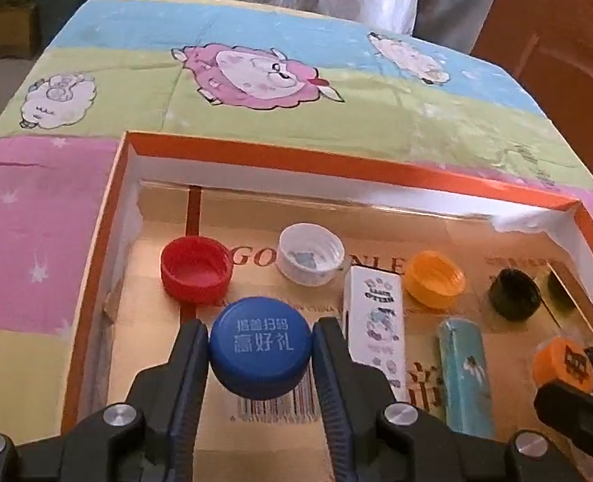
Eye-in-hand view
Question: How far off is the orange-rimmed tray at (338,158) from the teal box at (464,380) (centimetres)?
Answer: 12.4 cm

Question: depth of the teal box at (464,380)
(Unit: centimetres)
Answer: 16.9 cm

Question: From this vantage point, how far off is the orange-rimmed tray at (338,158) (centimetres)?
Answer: 22.1 cm

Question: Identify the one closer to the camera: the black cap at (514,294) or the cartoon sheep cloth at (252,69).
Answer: the black cap

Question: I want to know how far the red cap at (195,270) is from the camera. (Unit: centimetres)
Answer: 18.1 cm

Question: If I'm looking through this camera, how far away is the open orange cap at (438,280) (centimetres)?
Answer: 20.9 cm

